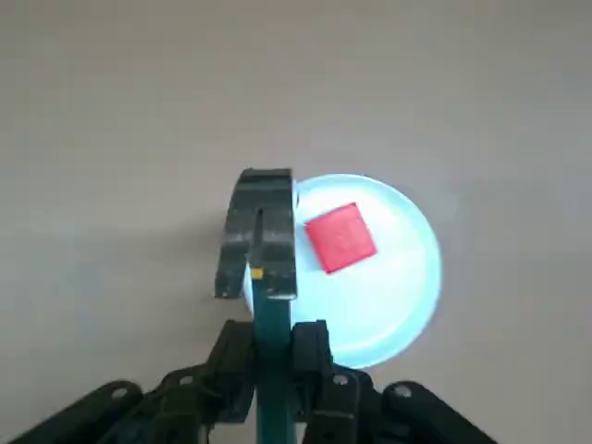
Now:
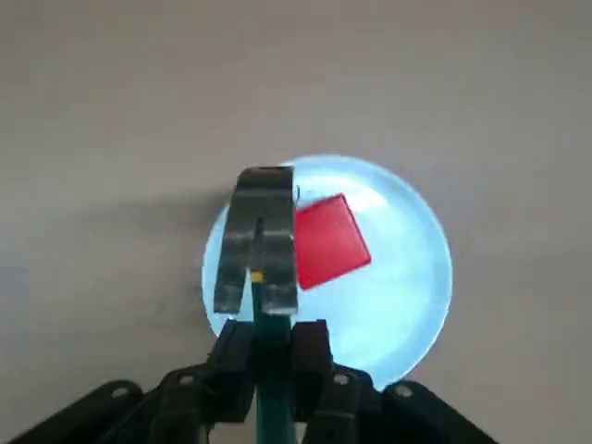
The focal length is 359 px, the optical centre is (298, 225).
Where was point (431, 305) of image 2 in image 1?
[423, 295]
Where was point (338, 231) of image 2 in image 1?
[350, 230]
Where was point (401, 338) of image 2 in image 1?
[399, 322]
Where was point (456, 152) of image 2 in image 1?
[443, 171]
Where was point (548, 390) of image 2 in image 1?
[520, 370]
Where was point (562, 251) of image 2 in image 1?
[529, 253]
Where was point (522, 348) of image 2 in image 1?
[498, 333]
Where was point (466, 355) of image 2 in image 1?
[453, 339]
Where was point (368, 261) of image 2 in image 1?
[374, 254]
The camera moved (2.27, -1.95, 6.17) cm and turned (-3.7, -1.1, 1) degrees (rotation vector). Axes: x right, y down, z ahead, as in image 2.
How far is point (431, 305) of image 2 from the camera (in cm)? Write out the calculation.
Match in image 1: (423, 295)
Lens distortion: small
With the camera's turn undone = (423, 295) rotated by (3.7, 1.1, -1) degrees = (430, 269)
Parallax in y = 269 - 305 = -36 px
Pixels from centre = 269 - 225 = 44 px
Depth = (focal length × move down - pixels from centre × move ahead) / parallax = (359 × (-1.95) - 44 × 6.17) / (-36) = (-700.05 - 271.48) / (-36) = -971.53 / (-36) = 27.0 cm
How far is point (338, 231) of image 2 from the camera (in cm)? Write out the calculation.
Match in image 1: (350, 230)
Lens distortion: small
With the camera's turn undone = (350, 230) rotated by (3.7, 1.1, -1) degrees = (357, 206)
Parallax in y = 206 - 231 = -25 px
Pixels from centre = 206 - 225 = -19 px
Depth = (focal length × move down - pixels from centre × move ahead) / parallax = (359 × (-1.95) - (-19) × 6.17) / (-25) = (-700.05 - (-117.23)) / (-25) = -582.82 / (-25) = 23.3 cm
